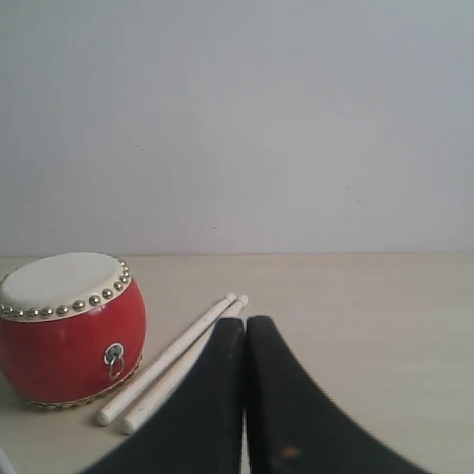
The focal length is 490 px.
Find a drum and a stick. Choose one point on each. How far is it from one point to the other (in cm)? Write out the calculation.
Drum: at (67, 320), depth ≈ 41.9 cm
Stick: at (128, 394), depth ≈ 44.2 cm
Difference across the image ≈ 8.6 cm
Depth difference = 44.2 − 41.9 = 2.3 cm
Straight-line distance = √(difference across the image² + depth difference²) = √(8.6² + 2.3²) = 8.9 cm
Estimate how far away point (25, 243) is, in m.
0.76
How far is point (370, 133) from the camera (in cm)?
64.7
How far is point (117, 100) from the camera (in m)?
0.66
